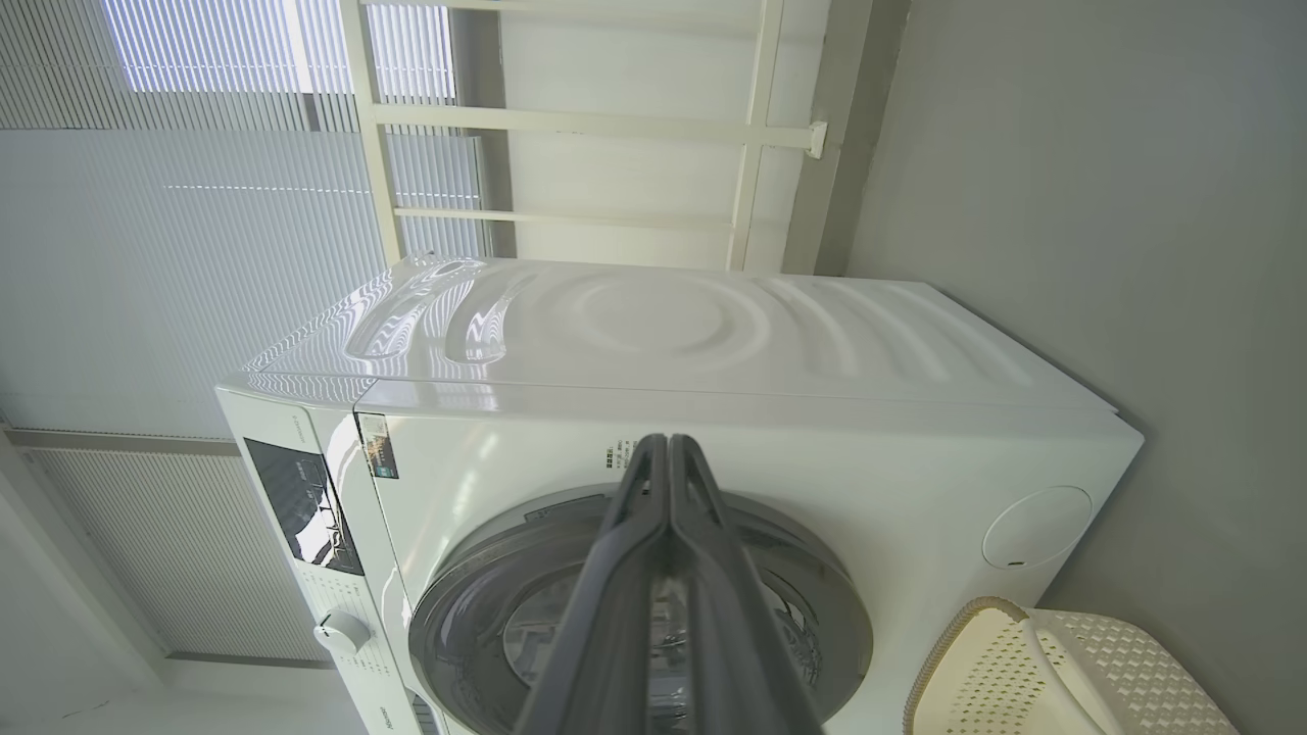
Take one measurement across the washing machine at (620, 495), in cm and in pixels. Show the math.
Real size ≈ 74.2 cm
Endpoints: (258, 495), (1108, 495)
Size in the image = 1108 - 258 = 850 px
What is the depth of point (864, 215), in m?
0.947
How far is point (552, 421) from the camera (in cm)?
38.1
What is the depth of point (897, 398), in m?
0.422
